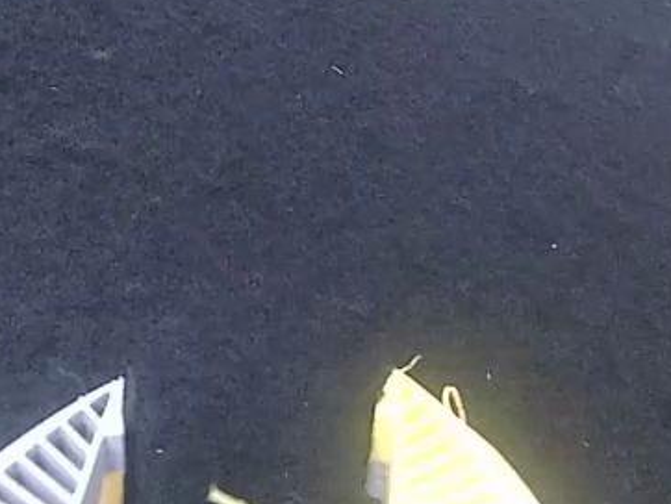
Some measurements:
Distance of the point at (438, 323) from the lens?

210 millimeters

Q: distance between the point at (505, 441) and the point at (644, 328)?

55 millimeters

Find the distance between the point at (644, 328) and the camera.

229 millimeters

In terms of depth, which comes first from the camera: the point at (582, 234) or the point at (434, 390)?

the point at (434, 390)

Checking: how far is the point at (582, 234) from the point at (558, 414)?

54 millimeters

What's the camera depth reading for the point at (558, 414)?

208 millimeters

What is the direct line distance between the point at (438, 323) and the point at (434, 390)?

18 millimeters

